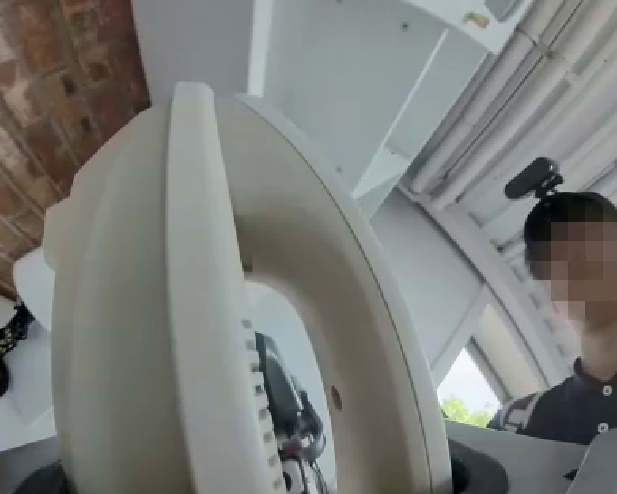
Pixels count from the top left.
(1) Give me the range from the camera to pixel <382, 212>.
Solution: Its depth is about 154.7 cm.
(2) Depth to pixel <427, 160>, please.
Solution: About 125.7 cm.
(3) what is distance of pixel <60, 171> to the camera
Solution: That's 29.2 cm.
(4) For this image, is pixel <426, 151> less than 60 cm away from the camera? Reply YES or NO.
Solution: NO.
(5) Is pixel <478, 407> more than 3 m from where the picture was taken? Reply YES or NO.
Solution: NO.
